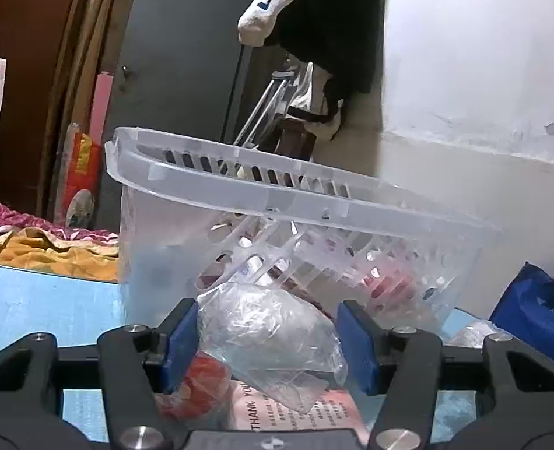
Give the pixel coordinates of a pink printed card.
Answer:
(326,408)

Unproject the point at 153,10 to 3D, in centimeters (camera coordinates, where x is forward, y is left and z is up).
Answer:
(230.5, 74.0, 128.5)

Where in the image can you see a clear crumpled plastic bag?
[268,331]

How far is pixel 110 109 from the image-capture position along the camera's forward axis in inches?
94.11

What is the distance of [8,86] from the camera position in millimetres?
1838

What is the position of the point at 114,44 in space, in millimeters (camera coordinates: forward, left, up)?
(2348, 985, 1096)

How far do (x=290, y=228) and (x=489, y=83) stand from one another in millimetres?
949

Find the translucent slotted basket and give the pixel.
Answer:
[209,170]

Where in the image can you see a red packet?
(204, 380)

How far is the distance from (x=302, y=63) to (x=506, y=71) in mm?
923

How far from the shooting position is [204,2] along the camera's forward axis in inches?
95.29

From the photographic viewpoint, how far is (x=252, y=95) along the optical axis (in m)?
2.588

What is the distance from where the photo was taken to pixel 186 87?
255.0cm

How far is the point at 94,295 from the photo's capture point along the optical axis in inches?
12.46

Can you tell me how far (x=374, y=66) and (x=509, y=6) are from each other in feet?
1.779

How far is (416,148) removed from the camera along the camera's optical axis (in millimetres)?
1170

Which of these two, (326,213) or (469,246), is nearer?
(326,213)

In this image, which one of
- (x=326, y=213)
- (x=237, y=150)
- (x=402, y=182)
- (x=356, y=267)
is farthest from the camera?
(x=402, y=182)

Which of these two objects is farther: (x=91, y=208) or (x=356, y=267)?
(x=91, y=208)

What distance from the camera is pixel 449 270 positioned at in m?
0.296

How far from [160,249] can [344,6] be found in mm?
1312
